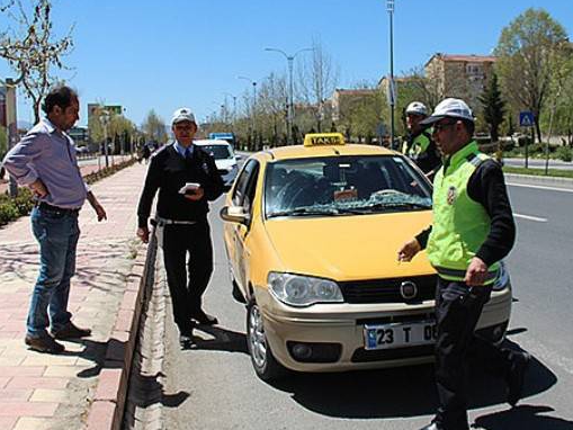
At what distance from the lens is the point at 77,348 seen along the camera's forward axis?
5198 mm

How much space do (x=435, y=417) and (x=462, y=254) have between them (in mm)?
1014

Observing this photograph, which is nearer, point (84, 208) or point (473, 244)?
point (473, 244)

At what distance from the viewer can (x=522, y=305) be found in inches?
264

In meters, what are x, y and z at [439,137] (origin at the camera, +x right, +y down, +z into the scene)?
(0.82, -0.41, 3.68)

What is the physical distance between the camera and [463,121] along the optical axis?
3577 mm

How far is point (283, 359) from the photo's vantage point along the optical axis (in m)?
4.38

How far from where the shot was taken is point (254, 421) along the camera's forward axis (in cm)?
417

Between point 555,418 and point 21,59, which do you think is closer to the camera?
point 555,418

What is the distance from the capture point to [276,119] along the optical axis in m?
67.8

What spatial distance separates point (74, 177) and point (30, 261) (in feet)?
14.3

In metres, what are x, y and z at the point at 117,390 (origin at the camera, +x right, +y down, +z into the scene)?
(-1.05, 1.09, 4.27)

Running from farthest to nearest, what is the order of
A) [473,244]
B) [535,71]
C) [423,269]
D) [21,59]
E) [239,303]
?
[535,71] > [21,59] > [239,303] > [423,269] > [473,244]

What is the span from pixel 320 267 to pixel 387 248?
49 cm

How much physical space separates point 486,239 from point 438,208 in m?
0.39

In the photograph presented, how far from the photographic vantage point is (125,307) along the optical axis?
6406 mm

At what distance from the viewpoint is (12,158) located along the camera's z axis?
15.7ft

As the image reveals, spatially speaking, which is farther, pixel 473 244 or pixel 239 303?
pixel 239 303

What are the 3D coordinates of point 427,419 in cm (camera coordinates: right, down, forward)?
(83, 121, 408)

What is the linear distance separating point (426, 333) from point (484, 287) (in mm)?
680

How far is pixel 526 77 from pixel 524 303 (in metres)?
67.2

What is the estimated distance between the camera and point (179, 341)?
6018 mm

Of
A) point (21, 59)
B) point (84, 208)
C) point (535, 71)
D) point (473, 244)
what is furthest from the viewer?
point (535, 71)
